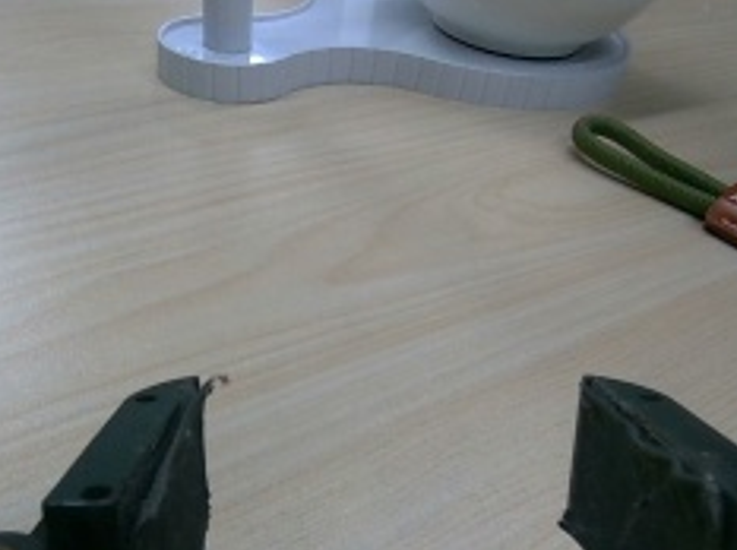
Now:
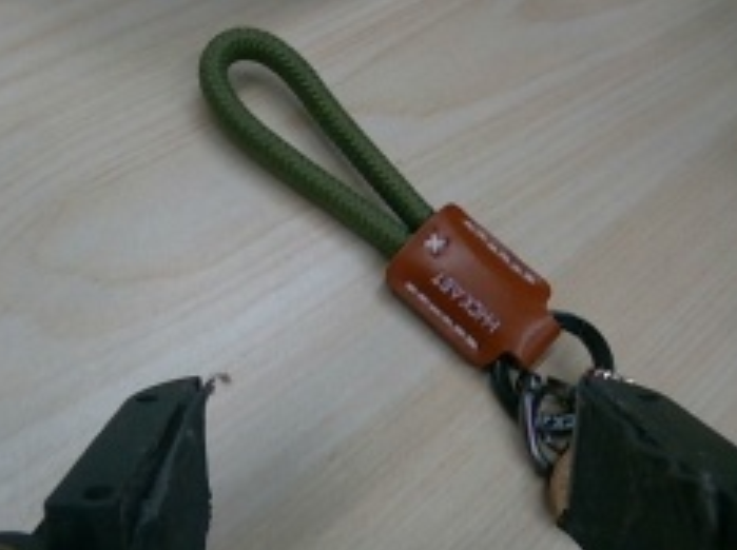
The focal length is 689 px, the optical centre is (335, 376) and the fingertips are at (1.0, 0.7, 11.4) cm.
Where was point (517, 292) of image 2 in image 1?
out of view
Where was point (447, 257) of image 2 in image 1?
out of view
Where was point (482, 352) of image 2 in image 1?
out of view
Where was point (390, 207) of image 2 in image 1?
[699, 189]
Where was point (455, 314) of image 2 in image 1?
out of view
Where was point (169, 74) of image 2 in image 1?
[551, 141]
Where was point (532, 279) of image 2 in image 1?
out of view
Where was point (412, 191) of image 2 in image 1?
[712, 178]
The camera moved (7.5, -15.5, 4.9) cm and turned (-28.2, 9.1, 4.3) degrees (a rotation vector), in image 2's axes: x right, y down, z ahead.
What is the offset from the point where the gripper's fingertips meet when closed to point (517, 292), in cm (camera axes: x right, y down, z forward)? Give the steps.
Same point in image 1: out of view, so can't triangulate
Estimated depth ≈ 15.0 cm
Right of the camera = (x − centre x) × depth / focal length = (517 − 335) × 15.0 / 689 = 4.0 cm
Down from the camera = (y − centre y) × depth / focal length = (292 − 376) × 15.0 / 689 = -1.8 cm
Offset = (right, down, depth) − fingertips = (4.0, -1.8, 15.0) − (1.0, 0.7, 11.4) = (3.0, -2.5, 3.6) cm
Between the fingers? no
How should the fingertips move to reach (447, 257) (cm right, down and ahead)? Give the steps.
Same point in image 1: out of view, so can't triangulate
Estimated depth ≈ 15.1 cm
Right of the camera = (x − centre x) × depth / focal length = (447 − 335) × 15.1 / 689 = 2.5 cm
Down from the camera = (y − centre y) × depth / focal length = (257 − 376) × 15.1 / 689 = -2.6 cm
Offset = (right, down, depth) − fingertips = (2.5, -2.6, 15.1) − (1.0, 0.7, 11.4) = (1.5, -3.3, 3.7) cm
Between the fingers? no
